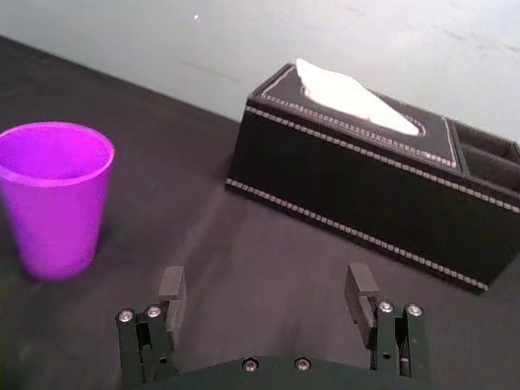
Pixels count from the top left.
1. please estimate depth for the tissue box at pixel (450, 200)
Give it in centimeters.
Maybe 28.8 centimeters.
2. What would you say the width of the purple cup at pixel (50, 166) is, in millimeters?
Just about 57 millimeters.
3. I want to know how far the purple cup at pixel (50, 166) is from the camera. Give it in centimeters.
It's 25.0 centimeters away.
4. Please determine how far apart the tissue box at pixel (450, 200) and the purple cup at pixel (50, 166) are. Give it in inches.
About 11.2 inches, straight-line.
